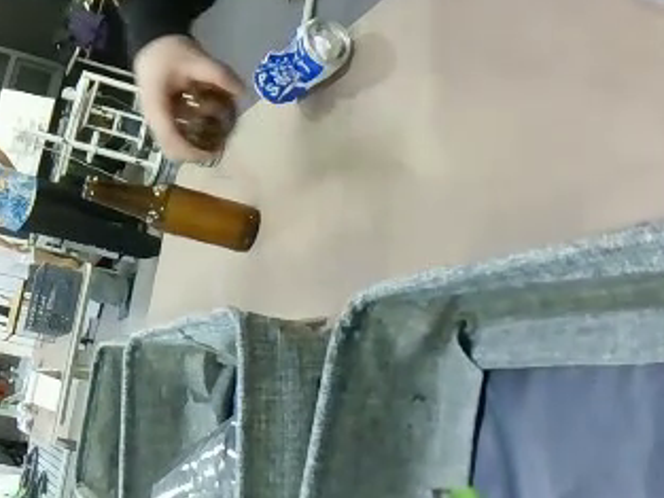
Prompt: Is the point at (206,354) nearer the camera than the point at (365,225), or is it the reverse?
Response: The point at (365,225).

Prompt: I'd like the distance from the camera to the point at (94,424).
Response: Approx. 103.6 cm.

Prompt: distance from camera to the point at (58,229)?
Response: Approx. 436.1 cm.

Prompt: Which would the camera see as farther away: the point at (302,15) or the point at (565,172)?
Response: The point at (302,15).

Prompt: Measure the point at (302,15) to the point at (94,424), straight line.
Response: Approx. 278.6 cm.

